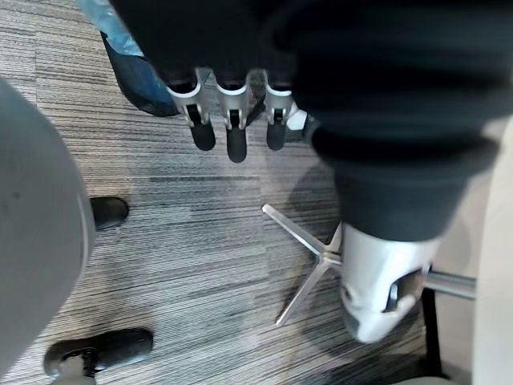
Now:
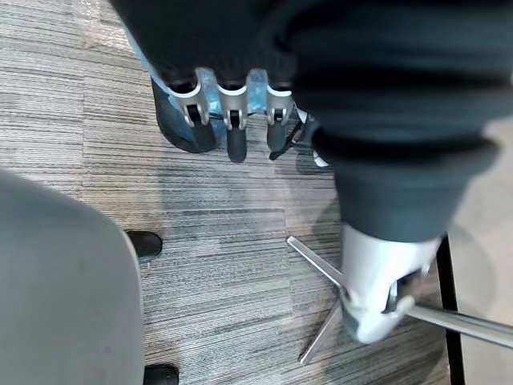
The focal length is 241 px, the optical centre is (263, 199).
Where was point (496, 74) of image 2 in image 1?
on the gripper
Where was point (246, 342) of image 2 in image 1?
[222, 306]
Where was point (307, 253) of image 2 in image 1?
[283, 221]
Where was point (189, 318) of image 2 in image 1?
[162, 283]
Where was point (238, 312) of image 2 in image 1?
[213, 278]
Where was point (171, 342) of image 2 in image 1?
[144, 307]
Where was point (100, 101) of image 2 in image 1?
[54, 58]
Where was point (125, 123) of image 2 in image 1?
[82, 83]
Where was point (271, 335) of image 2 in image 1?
[247, 299]
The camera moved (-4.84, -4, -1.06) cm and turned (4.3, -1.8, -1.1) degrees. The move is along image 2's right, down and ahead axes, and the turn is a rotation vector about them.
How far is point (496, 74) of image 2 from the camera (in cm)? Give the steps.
In image 1: it moves with the camera, so can't triangulate
Estimated depth ≈ 3.7 cm
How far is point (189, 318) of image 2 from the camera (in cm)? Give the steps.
In image 1: (162, 283)
Lens distortion: small
Without the rotation = (162, 283) rotated by (-4.3, 1.8, 1.1) degrees = (166, 301)
Shift in x = 166 − 189 = -23 px
Pixels from centre = 166 − 263 = -97 px
Depth = (focal length × move right − pixels from centre × move ahead) ÷ shift = (241 × (-4.84) − (-97) × (-1.06)) ÷ (-23) = (-1166.44 − 102.82) ÷ (-23) = -1269.26 ÷ (-23) = 55.2 cm
